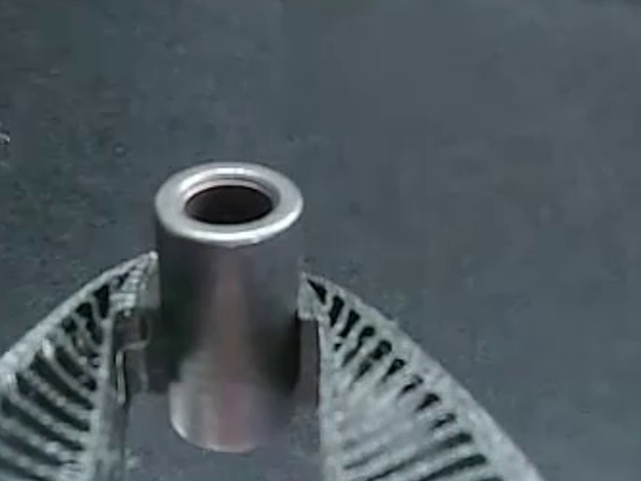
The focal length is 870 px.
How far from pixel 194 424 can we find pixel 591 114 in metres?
0.291

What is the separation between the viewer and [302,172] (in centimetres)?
31.5

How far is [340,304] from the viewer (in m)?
0.128

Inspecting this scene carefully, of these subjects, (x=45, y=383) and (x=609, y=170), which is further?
(x=609, y=170)

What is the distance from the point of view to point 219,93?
12.03 inches

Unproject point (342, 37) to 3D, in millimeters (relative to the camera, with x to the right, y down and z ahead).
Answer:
(9, -77, 330)

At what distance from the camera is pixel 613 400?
35.7 cm

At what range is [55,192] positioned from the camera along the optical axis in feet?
0.910

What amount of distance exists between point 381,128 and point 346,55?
0.031 m

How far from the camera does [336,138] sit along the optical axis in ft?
1.060

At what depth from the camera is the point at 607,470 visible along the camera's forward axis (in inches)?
13.83

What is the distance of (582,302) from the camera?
1.177 feet

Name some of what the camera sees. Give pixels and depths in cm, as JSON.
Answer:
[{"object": "held sleeve", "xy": [228, 246], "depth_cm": 11.2}]

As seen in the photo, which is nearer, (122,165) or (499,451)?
(499,451)

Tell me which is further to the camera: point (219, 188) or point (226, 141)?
point (226, 141)

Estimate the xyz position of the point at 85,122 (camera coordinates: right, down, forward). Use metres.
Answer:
(-0.078, -0.039, 0.284)

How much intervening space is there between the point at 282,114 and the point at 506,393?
0.131m

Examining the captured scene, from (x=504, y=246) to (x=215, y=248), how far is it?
25.0 centimetres
